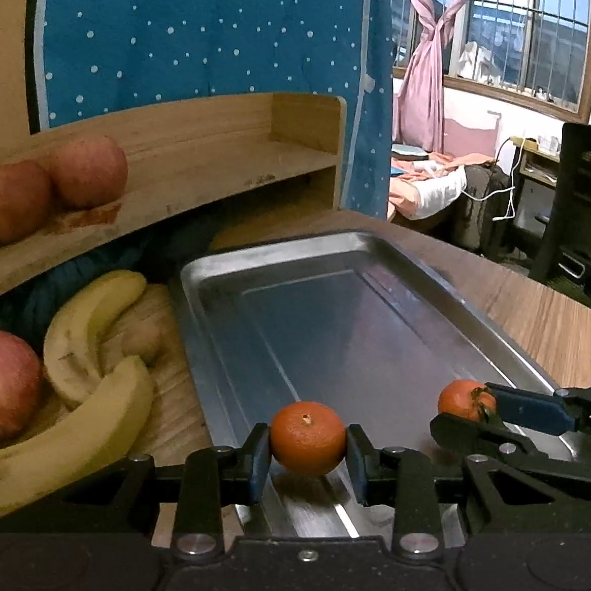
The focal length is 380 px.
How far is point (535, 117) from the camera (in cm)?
164.8
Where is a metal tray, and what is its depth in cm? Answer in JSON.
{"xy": [342, 321], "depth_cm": 26.7}
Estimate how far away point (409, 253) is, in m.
0.325
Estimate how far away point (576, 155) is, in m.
0.557
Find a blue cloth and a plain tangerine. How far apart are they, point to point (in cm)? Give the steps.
Blue cloth: at (119, 51), depth ≈ 25.0 cm
Plain tangerine: at (308, 436), depth ≈ 13.9 cm
Gap in the image plane ≈ 36.2 cm
Depth gap = 25.0 - 13.9 = 11.1 cm
Distance = sqrt(gap in the image plane^2 + depth gap^2) = sqrt(36.2^2 + 11.1^2) = 37.9 cm
